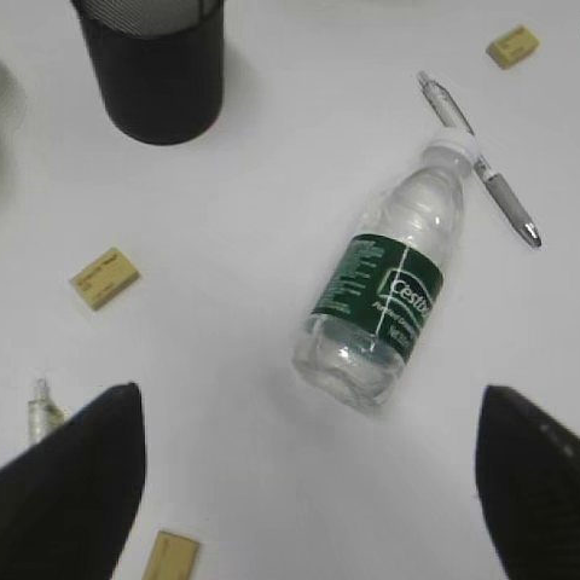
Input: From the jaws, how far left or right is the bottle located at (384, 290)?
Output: right by 3.9 cm
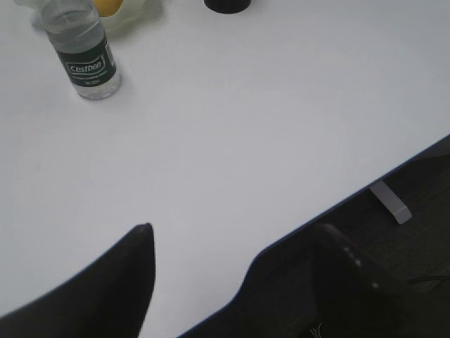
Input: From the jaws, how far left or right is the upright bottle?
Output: left by 15.5 cm
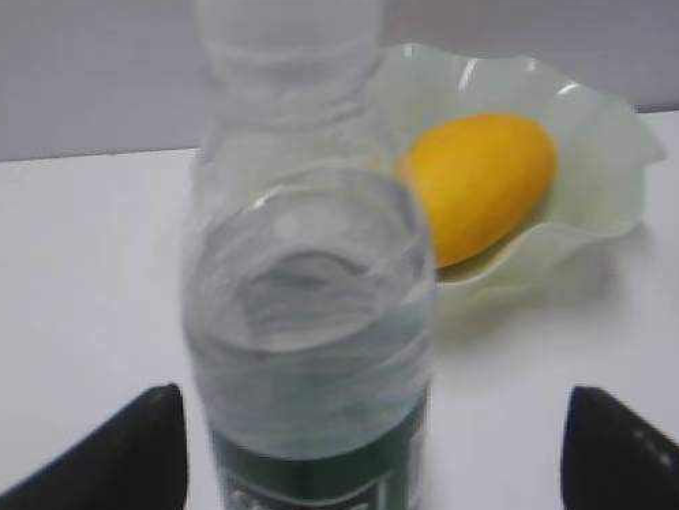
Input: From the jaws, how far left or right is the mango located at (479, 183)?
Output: right by 5.6 cm
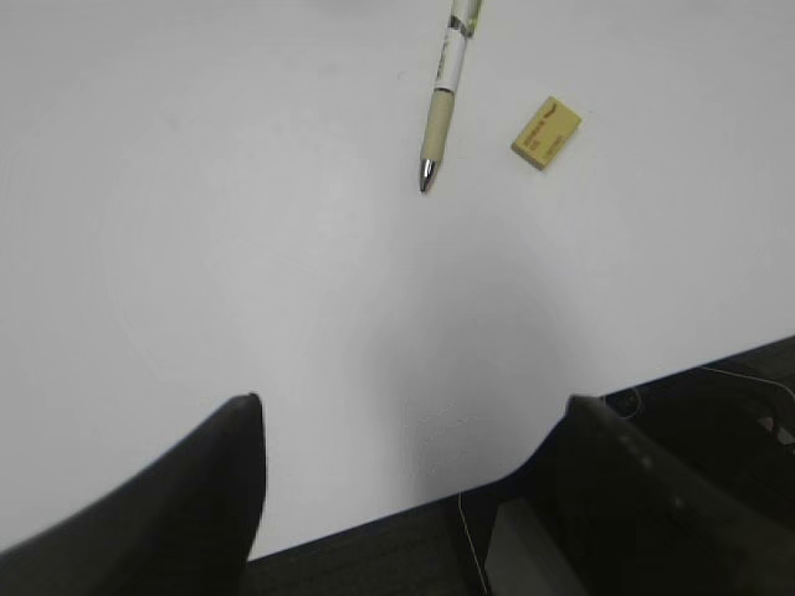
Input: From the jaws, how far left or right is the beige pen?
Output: right by 1.7 cm
